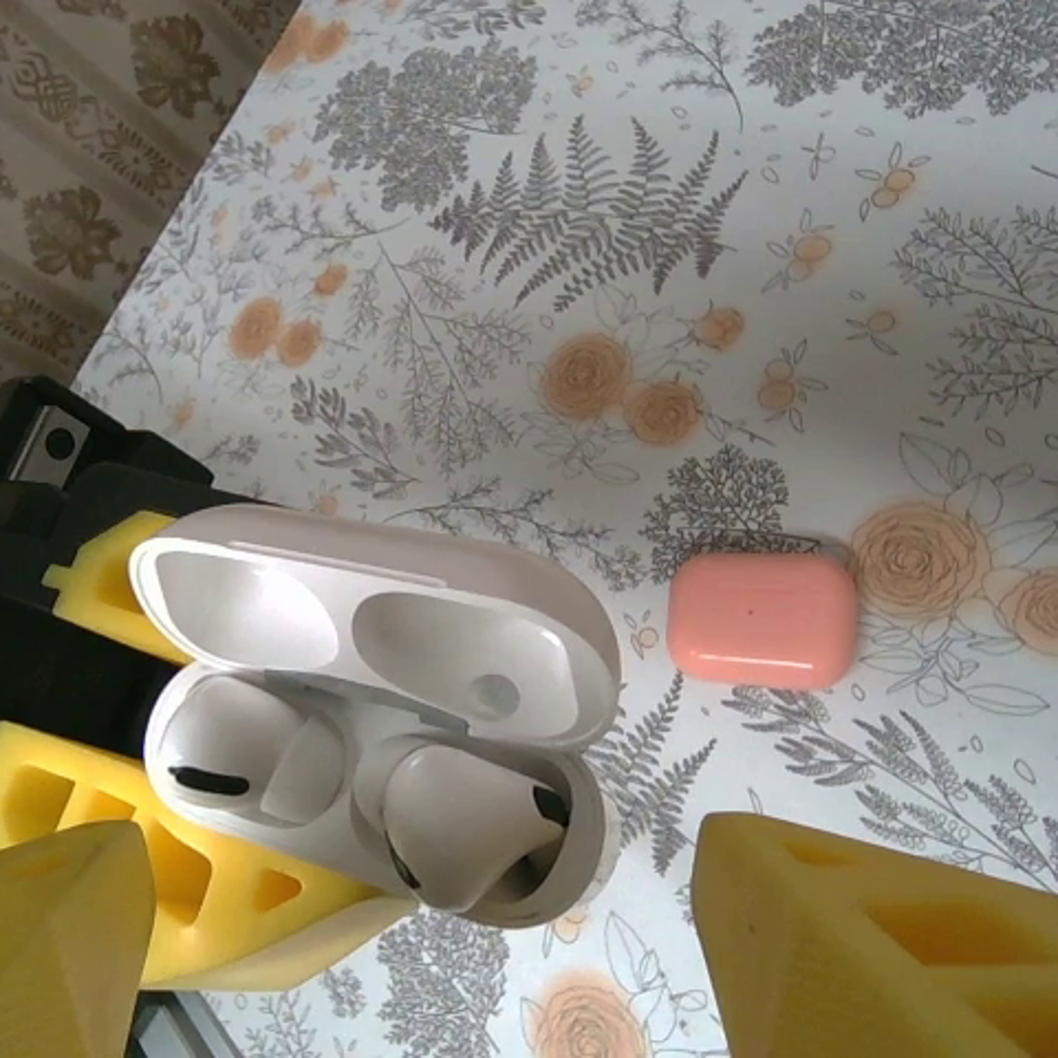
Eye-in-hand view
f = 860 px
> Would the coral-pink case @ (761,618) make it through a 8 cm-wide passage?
Yes
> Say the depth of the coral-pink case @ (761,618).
27.9 cm
